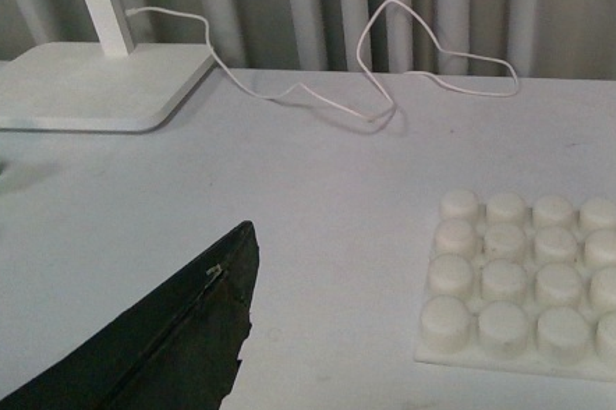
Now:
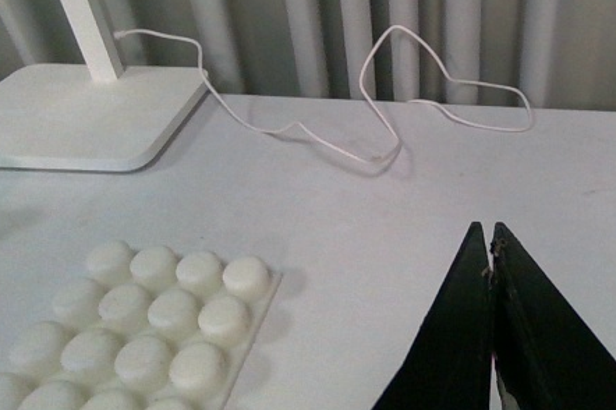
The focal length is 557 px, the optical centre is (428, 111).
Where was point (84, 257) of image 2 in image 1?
[103, 201]
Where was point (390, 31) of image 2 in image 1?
[386, 5]
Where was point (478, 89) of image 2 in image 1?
[468, 61]
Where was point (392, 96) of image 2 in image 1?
[387, 68]
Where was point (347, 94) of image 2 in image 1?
[345, 65]
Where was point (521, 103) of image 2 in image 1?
[509, 73]
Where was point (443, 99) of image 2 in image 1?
[436, 70]
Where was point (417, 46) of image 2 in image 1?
[410, 20]
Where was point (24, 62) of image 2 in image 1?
[38, 41]
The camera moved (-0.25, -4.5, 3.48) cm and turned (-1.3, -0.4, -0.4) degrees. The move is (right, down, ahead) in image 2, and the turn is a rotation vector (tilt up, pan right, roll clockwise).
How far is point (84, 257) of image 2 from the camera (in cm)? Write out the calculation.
Match in image 1: (103, 201)
Lens distortion: small
Without the rotation = (103, 201) rotated by (1.3, 0.4, 0.4) degrees = (109, 186)
Shift in y = 186 − 257 = -71 px
Pixels from centre = 186 − 111 = 75 px
Depth = (focal length × move down − pixels from centre × move ahead) / shift = (557 × (-4.5) − 75 × 3.48) / (-71) = (-2506.5 − 261) / (-71) = -2767.5 / (-71) = 39.0 cm
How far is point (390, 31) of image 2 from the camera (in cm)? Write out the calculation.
Match in image 1: (386, 5)
Lens distortion: small
Without the rotation = (386, 5) rotated by (1.3, 0.4, 0.4) degrees = (391, -8)
Shift in y = -8 − 31 = -39 px
Pixels from centre = -8 − 111 = -119 px
Depth = (focal length × move down − pixels from centre × move ahead) / shift = (557 × (-4.5) − (-119) × 3.48) / (-39) = (-2506.5 − (-414.12)) / (-39) = -2092.38 / (-39) = 53.7 cm
